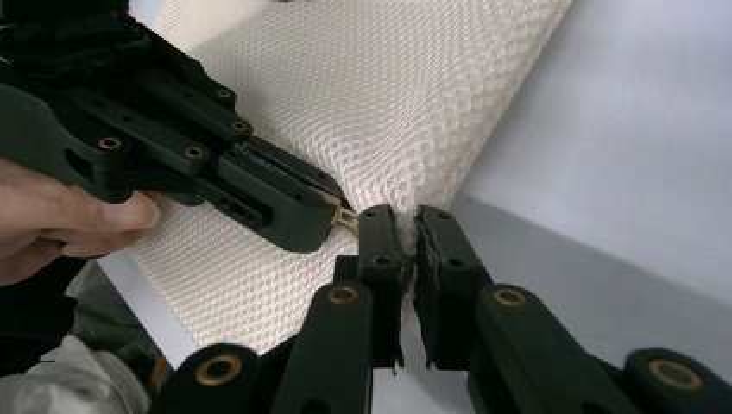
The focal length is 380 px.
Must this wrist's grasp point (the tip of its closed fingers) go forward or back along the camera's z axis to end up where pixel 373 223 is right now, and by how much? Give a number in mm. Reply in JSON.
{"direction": "back", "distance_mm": 21}

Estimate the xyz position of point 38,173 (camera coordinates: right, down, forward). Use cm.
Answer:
(-11.6, -1.2, 13.3)

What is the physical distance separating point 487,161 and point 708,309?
0.203ft

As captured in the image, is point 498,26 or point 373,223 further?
point 498,26

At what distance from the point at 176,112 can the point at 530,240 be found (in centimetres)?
13.2

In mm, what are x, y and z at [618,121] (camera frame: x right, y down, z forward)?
(72, -24, 106)

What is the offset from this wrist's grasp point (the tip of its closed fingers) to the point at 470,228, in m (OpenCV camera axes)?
(0.024, 0.000, 0.006)

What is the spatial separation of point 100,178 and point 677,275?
6.27 inches

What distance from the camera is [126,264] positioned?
0.228 m

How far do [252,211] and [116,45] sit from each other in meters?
0.081

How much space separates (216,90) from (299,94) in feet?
0.115

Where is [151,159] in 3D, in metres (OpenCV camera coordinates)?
(-0.070, -0.015, 0.122)

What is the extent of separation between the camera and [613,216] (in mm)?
100

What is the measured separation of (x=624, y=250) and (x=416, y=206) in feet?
0.180

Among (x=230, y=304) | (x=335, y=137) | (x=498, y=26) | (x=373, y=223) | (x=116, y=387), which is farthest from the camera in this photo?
(x=116, y=387)

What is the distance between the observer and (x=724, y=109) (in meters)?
0.094

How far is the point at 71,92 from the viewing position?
12.0 centimetres

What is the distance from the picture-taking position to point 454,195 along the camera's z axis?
0.107 metres

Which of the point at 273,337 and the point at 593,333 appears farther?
the point at 273,337

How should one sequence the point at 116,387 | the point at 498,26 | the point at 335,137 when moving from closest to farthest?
1. the point at 498,26
2. the point at 335,137
3. the point at 116,387

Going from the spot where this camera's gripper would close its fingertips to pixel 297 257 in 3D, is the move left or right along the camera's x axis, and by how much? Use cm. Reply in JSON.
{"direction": "left", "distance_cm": 3.5}

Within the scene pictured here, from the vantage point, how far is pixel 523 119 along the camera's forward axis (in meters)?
0.119

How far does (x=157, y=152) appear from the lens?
11.9 centimetres

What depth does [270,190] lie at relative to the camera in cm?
12.2

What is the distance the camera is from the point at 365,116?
5.41 inches

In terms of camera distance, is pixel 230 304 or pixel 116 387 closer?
pixel 230 304

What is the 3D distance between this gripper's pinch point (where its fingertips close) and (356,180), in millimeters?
19
